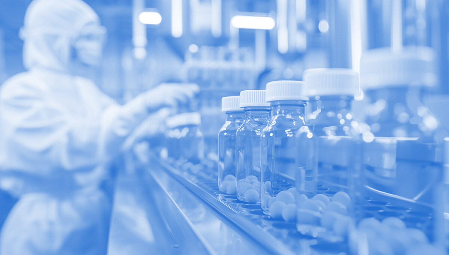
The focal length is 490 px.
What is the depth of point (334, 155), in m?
0.31
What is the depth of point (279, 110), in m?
0.32
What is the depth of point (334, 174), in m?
0.31
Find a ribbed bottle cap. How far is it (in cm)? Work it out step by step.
Location: (397, 67)
Endpoints: (360, 69), (433, 65)
Size in pixels = √((433 - 360)² + (69 - 65)²) = 73 px
Physical size ≈ 4.0 cm
Depth = focal length · physical size / size in pixels = 490 · 4.0 / 73 = 26.8 cm
